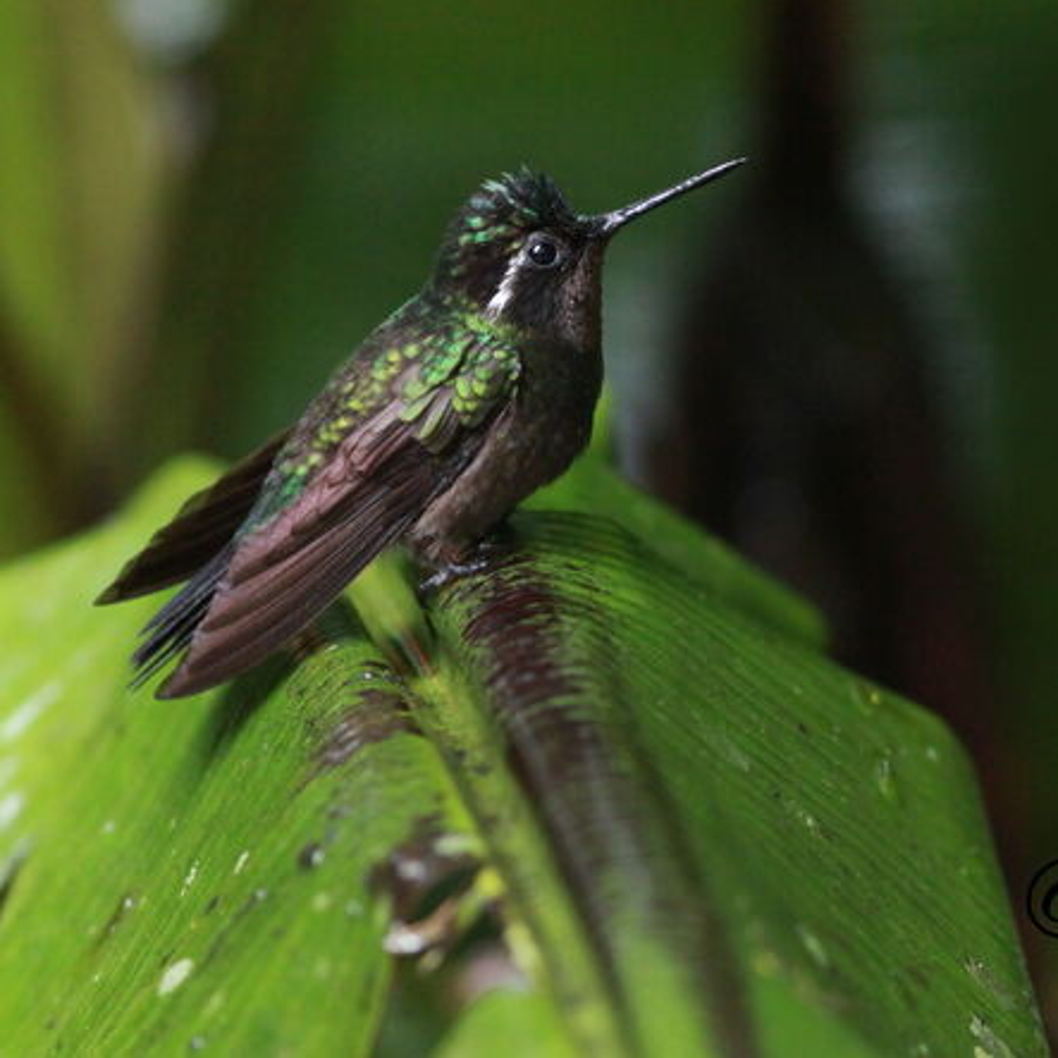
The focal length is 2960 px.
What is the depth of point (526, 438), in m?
0.369
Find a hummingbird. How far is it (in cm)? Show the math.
Location: (397, 440)
Endpoints: (134, 679), (741, 158)
Span in the image = √((741 - 134)² + (679 - 158)²) = 800 px
Physical span ≈ 9.9 cm
Distance = focal length · physical span / span in the image = 2960 · 9.9 / 800 = 36.6 cm
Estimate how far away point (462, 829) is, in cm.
28.8
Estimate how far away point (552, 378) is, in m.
0.372
